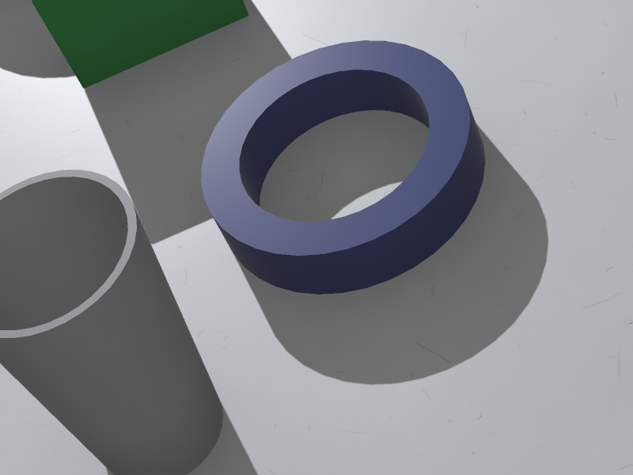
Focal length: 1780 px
Quick one: how much further out is pixel [293, 267] than the cup at [110, 343]? I need it in metres.
About 0.092 meters.
Quick one: depth of pixel [134, 433]? I need it in metres.
About 0.603 meters.
From where this photo was taken, how far away is pixel [488, 239]? I need it in metres.
About 0.657 meters.
Which is farther out, pixel [618, 450] or pixel [456, 40]?
Pixel [456, 40].
So how far away from us is pixel [102, 446] in this picture? I need it in metres.
About 0.611 meters.
Depth of pixel [434, 176] from the viewer? I need it in metres.
About 0.652 meters.
